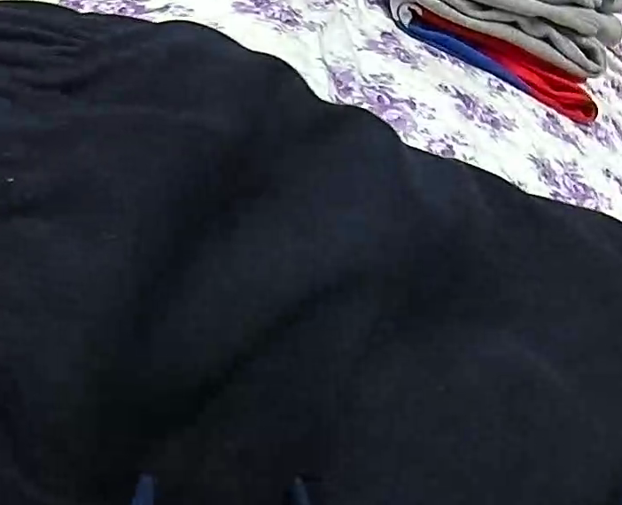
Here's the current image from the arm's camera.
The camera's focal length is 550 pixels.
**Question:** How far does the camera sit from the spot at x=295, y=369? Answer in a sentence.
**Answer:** The spot at x=295, y=369 sits about 11.9 centimetres away.

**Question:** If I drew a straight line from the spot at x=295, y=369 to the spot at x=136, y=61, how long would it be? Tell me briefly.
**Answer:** Somewhere around 8.0 centimetres.

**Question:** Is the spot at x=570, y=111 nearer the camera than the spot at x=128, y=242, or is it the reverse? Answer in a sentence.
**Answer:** The spot at x=128, y=242 is closest.

